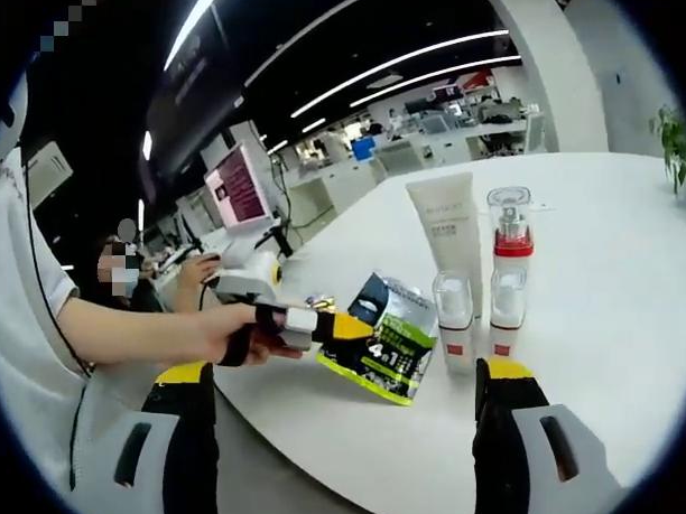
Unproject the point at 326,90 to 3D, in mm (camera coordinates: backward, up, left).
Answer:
(-4486, 3851, 374)

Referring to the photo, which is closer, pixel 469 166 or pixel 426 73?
pixel 469 166

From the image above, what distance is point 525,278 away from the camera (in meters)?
0.131

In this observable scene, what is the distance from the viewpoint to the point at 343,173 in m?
2.821

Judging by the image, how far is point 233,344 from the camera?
0.239 m

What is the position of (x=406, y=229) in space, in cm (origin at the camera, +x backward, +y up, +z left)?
(-58.1, 7.1, -15.9)

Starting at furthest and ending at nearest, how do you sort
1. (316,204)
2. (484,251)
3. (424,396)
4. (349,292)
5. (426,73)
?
(426,73)
(316,204)
(349,292)
(484,251)
(424,396)

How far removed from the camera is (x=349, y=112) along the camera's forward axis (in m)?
5.441

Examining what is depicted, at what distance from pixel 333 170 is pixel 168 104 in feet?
8.944

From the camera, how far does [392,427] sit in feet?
0.625

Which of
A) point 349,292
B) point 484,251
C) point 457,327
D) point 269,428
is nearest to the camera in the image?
point 457,327

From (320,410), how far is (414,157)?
2.048 m

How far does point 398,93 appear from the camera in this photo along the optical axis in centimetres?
496.5

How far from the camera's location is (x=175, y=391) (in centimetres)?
6.4

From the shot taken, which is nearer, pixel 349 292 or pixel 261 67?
pixel 349 292

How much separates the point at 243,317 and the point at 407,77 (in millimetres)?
6623

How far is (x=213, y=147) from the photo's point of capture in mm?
4056

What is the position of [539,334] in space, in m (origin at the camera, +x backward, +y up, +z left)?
(-0.192, -0.088, -0.226)

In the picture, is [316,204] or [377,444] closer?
[377,444]

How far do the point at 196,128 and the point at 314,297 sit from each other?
21.91 inches

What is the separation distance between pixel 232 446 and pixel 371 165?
8.764 feet

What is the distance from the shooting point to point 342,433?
0.203m

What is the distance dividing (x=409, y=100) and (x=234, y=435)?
6649 millimetres
